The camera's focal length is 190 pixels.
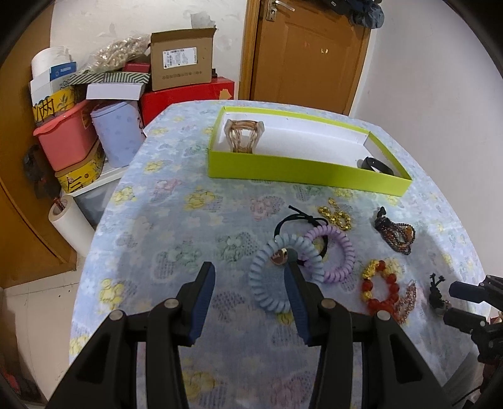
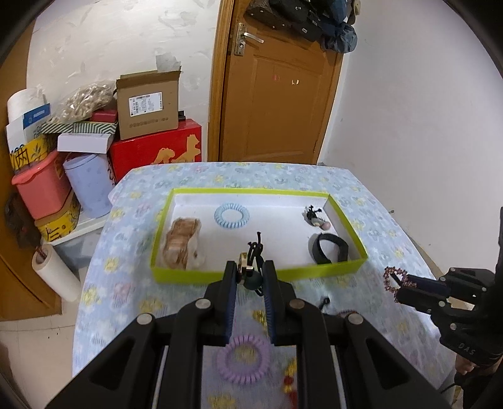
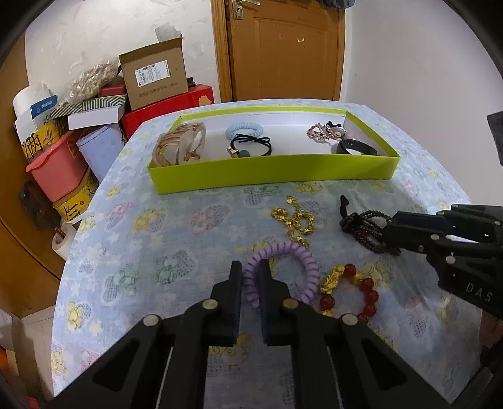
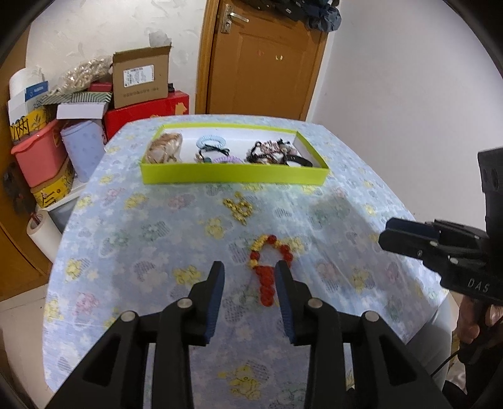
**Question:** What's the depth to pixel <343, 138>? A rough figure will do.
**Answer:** About 124cm.

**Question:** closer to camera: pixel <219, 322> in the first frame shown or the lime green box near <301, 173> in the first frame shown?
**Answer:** Pixel <219, 322> in the first frame shown is nearer the lens.

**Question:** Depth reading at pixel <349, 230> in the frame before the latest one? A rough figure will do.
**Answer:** Roughly 14cm.

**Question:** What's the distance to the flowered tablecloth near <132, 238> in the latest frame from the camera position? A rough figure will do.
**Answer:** Around 18cm.

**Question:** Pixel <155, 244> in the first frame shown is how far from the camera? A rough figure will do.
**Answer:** Pixel <155, 244> in the first frame shown sits about 14cm away.

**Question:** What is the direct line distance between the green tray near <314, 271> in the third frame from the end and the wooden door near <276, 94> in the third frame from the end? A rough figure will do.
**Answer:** I get 104cm.

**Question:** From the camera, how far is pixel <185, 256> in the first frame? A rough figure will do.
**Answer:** I'd say 14cm.

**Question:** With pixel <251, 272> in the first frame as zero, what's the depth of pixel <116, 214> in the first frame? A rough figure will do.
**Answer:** 3cm behind.

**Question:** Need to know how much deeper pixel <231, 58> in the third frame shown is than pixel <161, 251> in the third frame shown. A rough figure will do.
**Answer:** 57cm farther.

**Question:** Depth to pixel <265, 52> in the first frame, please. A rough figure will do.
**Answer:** 70cm or so.

